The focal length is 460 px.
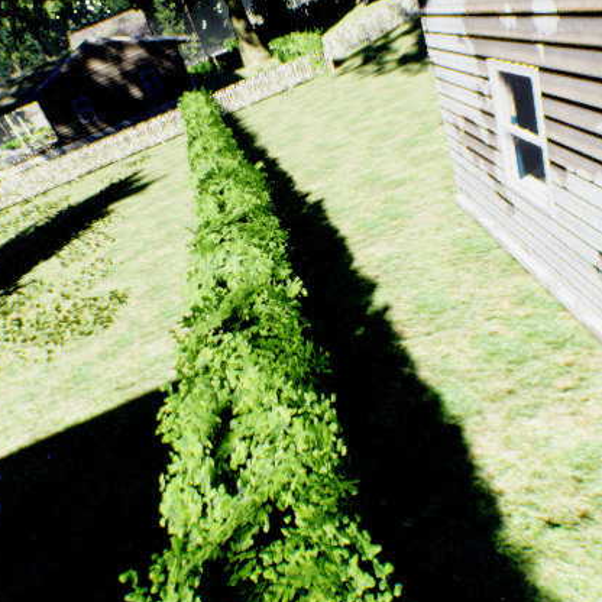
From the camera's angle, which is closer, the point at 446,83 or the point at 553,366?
the point at 553,366

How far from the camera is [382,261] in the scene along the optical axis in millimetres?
7420

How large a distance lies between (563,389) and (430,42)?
496 cm

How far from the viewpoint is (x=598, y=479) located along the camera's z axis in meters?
3.94

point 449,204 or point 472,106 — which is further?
point 449,204

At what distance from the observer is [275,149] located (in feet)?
49.4

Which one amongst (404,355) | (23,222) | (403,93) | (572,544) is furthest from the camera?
(23,222)

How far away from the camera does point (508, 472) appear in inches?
166

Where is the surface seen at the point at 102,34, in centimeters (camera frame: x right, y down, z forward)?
(-2905, -3898, 6162)

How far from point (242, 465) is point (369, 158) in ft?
31.4

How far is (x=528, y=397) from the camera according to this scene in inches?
185

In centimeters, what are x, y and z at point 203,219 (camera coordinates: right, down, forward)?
(-146, -124, 671)

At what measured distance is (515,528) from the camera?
3871 millimetres

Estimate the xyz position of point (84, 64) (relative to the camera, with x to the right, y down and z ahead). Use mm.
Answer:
(-14555, -15919, 28608)

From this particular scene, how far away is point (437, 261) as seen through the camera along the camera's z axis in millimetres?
6924

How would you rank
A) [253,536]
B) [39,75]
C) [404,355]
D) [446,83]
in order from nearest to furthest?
[253,536] < [404,355] < [446,83] < [39,75]

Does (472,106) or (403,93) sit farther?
(403,93)

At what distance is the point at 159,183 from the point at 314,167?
7354 mm

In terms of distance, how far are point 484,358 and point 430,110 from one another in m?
9.83

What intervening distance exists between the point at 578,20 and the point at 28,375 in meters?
9.23

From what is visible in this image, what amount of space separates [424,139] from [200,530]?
10.5 m

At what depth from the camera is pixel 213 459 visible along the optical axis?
10.3 ft

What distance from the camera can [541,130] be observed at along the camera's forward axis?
4405mm
